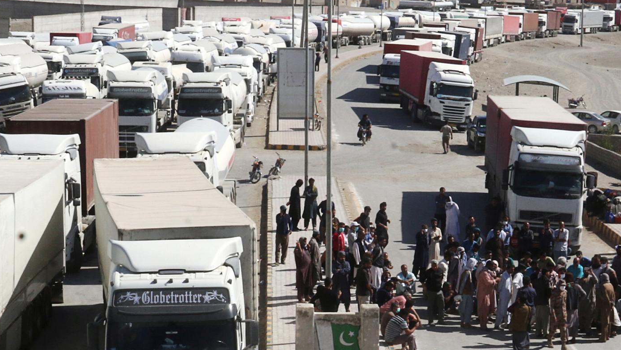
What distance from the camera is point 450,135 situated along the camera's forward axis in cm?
4061

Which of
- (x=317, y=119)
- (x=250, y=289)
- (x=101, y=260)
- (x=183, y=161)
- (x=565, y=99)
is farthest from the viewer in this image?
(x=565, y=99)

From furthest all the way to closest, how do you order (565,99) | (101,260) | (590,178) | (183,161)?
(565,99) > (590,178) > (183,161) > (101,260)

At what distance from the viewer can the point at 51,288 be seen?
18856 millimetres

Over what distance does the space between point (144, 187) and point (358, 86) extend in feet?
146

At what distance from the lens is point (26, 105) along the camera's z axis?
3930 centimetres

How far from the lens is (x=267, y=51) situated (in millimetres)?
59435

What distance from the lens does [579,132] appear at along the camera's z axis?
2584 centimetres

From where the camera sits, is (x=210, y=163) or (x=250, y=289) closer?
(x=250, y=289)

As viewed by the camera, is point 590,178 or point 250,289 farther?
point 590,178

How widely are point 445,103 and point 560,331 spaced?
2712 centimetres

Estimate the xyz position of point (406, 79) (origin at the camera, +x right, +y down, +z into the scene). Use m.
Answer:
(4.60, -4.57, 50.06)

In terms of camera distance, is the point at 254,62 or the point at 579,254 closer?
the point at 579,254

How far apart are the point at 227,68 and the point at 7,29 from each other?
96.5ft

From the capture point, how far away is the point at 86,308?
66.6ft

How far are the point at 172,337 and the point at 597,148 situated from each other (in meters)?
30.6

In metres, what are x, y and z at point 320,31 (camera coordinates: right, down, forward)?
(0.70, -10.33, 75.32)

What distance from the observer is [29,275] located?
54.3 ft

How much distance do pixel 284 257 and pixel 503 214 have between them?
6.16 meters

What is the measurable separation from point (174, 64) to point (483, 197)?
19354 mm

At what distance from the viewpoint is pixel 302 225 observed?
26.6 meters

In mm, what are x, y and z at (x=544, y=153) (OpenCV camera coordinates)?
(5421, -499, 24107)

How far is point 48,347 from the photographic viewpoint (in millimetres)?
17860
